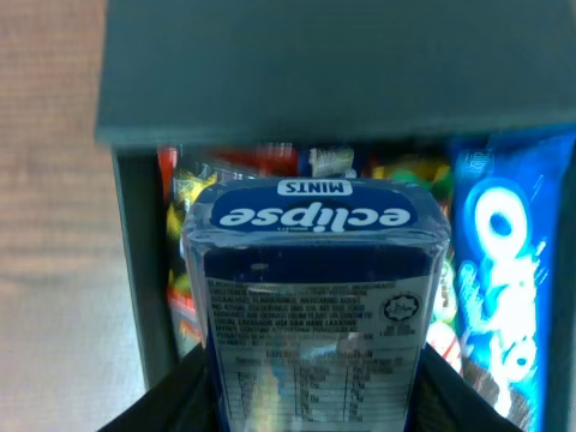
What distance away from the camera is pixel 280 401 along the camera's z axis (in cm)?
7.2

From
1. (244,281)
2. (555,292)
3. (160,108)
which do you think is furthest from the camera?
(555,292)

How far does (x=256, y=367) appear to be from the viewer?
0.068 metres

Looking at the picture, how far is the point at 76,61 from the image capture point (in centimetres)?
21.8

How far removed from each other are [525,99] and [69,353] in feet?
0.935

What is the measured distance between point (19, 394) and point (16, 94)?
18.4cm

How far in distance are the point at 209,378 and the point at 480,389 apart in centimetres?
15.8

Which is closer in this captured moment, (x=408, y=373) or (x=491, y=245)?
(x=408, y=373)

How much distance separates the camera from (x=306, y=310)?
0.062 meters

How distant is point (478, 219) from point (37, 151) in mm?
237

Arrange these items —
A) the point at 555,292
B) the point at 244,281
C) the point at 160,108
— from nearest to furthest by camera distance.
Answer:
the point at 244,281 → the point at 160,108 → the point at 555,292

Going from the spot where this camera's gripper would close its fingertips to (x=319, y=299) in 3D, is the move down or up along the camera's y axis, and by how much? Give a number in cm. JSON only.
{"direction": "up", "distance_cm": 2.1}

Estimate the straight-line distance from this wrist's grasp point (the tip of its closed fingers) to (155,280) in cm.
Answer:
10.7

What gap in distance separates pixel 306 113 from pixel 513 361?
14.6cm

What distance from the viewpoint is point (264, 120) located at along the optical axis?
14.8 centimetres

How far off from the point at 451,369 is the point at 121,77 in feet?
0.485

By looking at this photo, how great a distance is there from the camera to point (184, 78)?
151 mm

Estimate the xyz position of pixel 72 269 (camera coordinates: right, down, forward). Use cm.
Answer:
(-12.9, 3.2, 24.0)

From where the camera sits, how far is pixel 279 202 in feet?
0.224

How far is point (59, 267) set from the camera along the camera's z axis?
23.9cm

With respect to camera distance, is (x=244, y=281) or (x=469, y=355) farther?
(x=469, y=355)

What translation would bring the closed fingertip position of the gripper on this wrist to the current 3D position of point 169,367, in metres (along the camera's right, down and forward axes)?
(-0.060, 0.038, 0.092)

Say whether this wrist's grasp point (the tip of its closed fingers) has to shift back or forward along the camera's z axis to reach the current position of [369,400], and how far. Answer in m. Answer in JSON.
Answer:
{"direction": "back", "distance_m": 0.024}

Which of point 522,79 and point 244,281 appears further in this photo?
point 522,79

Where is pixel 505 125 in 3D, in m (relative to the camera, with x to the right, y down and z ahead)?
(0.087, -0.036, 0.150)

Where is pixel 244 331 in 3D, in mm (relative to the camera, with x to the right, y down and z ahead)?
(-7, 19, 65)

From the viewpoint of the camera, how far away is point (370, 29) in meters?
0.157
